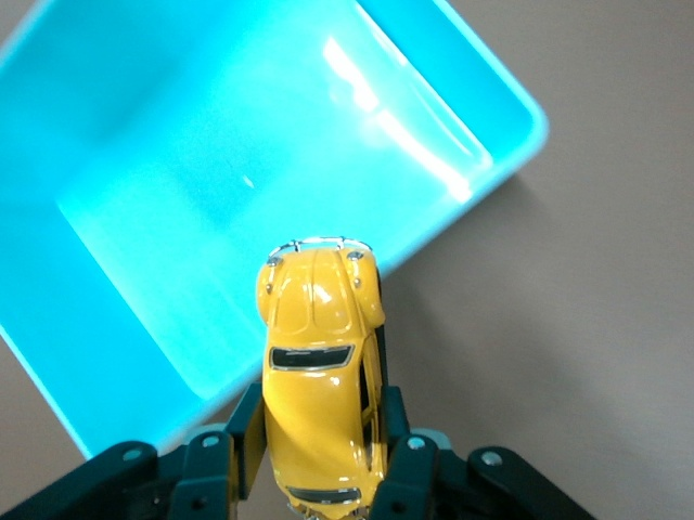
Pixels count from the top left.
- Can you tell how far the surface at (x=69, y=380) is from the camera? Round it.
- 28 cm
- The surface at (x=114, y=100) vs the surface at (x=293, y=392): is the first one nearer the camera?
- no
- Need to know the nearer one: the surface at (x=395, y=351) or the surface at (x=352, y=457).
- the surface at (x=352, y=457)
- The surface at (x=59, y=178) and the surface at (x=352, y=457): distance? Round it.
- 35 cm
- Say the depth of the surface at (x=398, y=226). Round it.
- 30 cm
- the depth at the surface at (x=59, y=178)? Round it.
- 35 cm
